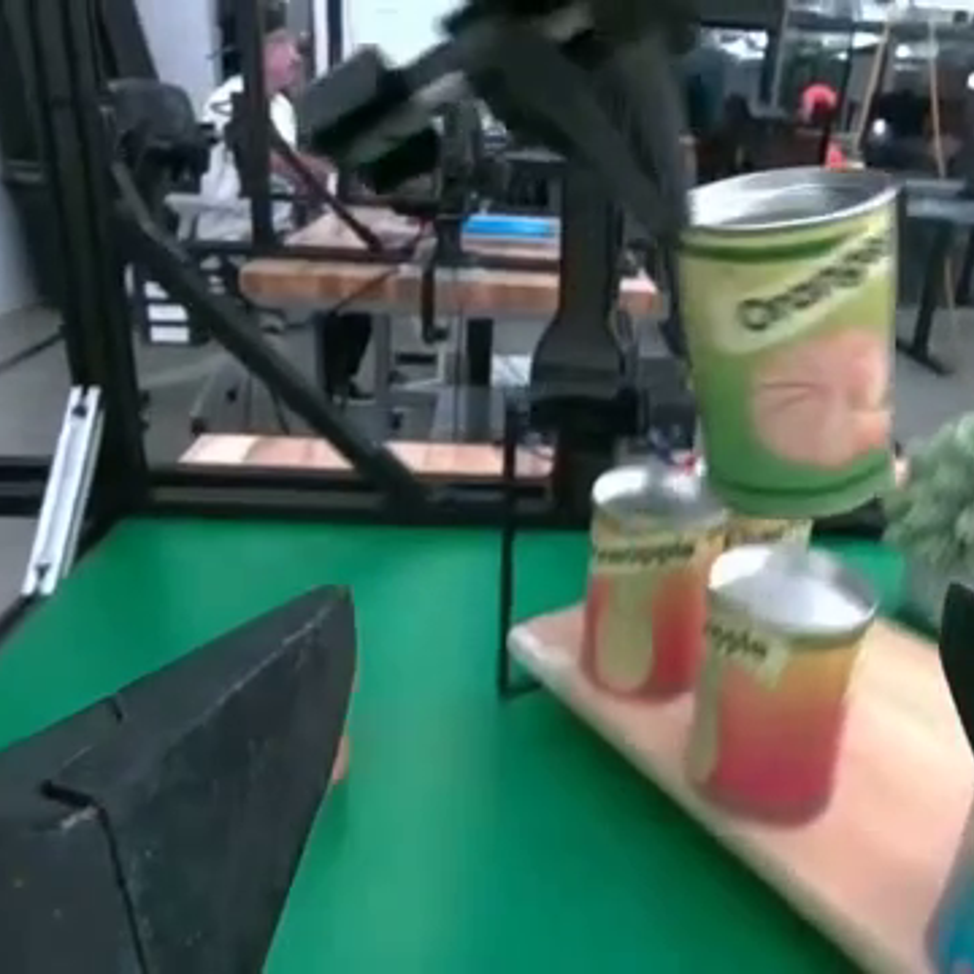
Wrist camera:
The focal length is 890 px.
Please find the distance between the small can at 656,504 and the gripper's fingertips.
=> about 0.318 m
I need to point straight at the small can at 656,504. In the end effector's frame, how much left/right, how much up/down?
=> 0.022 m to the right and 0.103 m down
